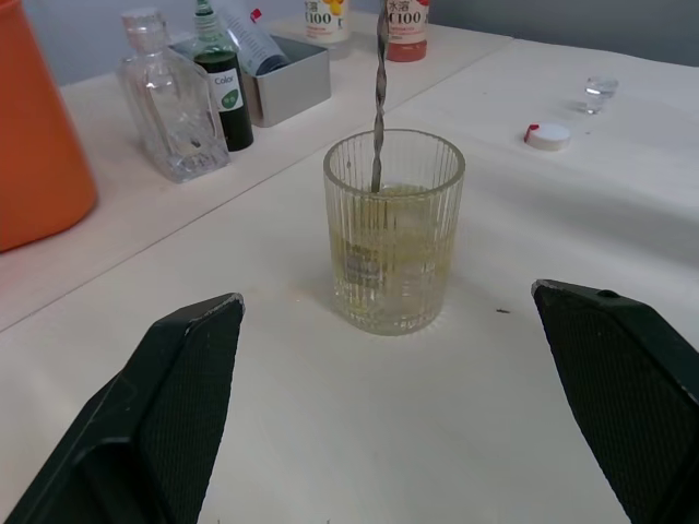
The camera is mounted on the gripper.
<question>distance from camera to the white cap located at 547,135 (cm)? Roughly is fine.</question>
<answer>39 cm.</answer>
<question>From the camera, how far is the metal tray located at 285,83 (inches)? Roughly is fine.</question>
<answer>17 in.</answer>
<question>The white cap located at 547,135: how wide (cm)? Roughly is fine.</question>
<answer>4 cm.</answer>
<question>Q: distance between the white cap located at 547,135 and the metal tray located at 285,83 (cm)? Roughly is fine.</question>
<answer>26 cm.</answer>
